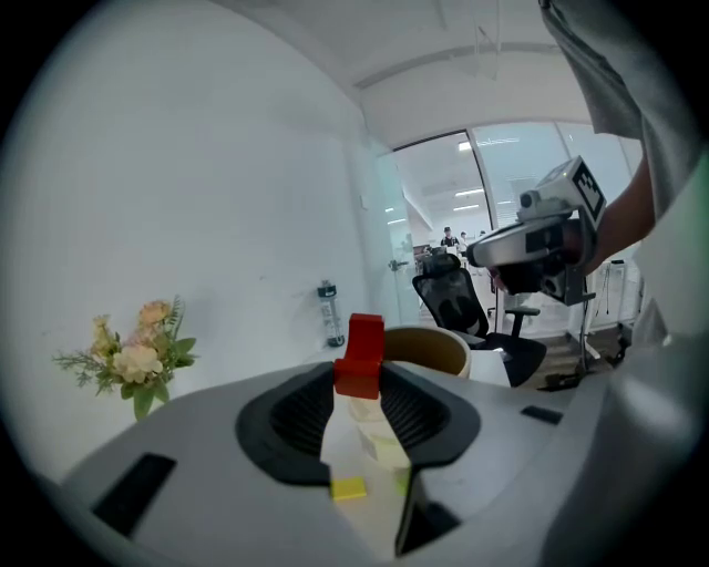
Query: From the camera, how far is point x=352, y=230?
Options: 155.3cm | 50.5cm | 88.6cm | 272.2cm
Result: 88.6cm
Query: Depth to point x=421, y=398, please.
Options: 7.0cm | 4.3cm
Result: 7.0cm
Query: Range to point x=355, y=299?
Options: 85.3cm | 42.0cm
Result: 85.3cm
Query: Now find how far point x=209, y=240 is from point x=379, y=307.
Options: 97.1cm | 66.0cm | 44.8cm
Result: 97.1cm
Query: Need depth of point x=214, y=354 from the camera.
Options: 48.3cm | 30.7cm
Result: 30.7cm
